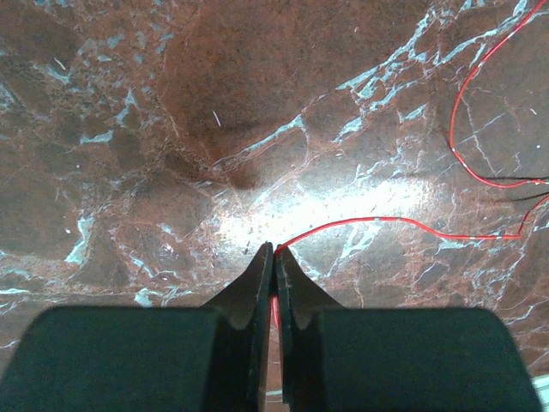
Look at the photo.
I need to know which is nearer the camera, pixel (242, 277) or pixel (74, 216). Pixel (242, 277)
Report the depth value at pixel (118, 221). 16.8 centimeters
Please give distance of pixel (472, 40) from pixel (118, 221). 19.7 centimeters
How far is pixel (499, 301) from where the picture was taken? 25.0 centimeters
